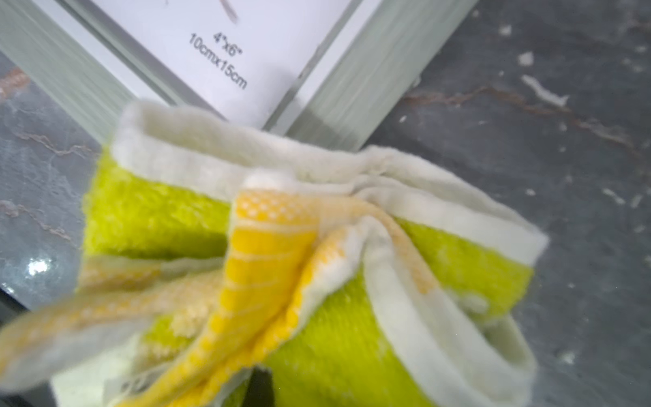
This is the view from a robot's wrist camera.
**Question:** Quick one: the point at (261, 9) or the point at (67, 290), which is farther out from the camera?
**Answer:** The point at (67, 290), I'd say.

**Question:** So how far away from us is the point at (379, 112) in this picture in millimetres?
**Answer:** About 82 mm.

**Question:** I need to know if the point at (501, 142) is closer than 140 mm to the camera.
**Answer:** yes

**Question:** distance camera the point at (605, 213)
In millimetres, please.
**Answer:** 90 mm.

